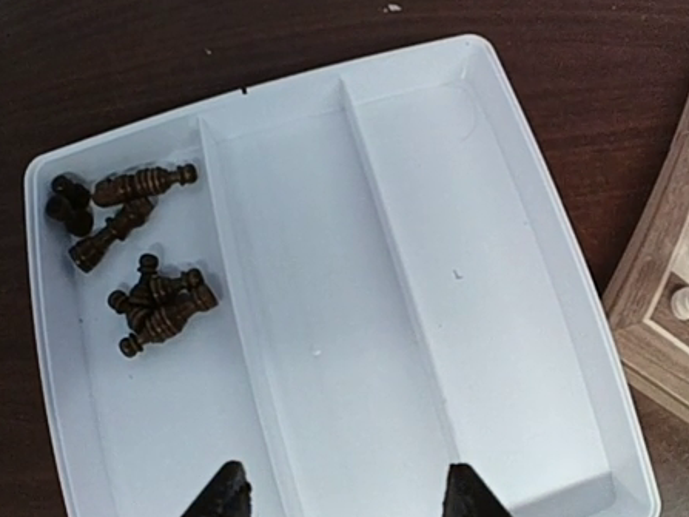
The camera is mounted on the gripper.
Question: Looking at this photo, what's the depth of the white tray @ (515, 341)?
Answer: About 250 mm

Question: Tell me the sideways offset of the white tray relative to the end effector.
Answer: Right: 86 mm

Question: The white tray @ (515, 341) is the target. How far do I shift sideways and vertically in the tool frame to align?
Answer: Right: 86 mm; down: 74 mm

